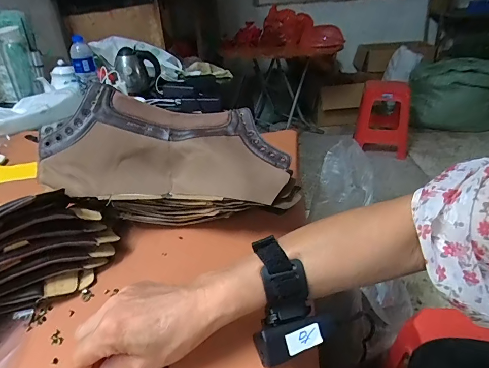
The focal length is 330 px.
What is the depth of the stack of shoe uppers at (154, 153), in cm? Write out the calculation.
Edges: (38, 141), (299, 184)
Physical size ≈ 37.4 cm
Apparent size = √((299 - 38)² + (184 - 141)²) = 265 px
Depth = focal length · physical size / apparent size = 330 · 37.4 / 265 = 46.6 cm
